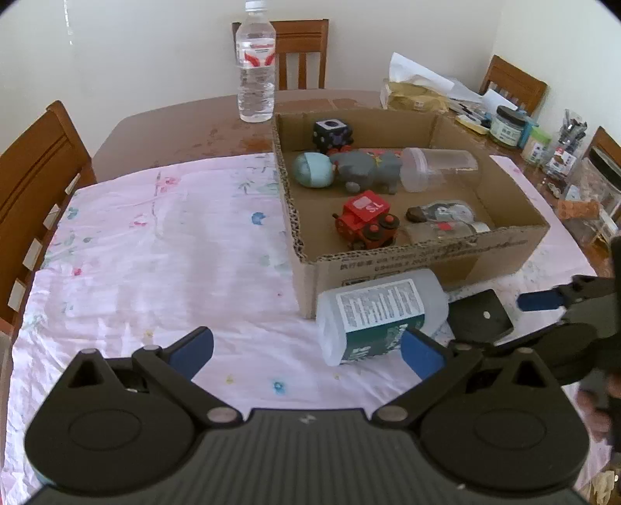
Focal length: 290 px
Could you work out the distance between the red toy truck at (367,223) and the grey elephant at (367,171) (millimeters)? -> 70 millimeters
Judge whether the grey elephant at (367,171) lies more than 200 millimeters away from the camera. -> yes
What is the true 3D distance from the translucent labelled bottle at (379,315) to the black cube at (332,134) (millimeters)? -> 239 millimeters
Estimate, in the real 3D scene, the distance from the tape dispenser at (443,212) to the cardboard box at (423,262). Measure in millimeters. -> 115 millimeters
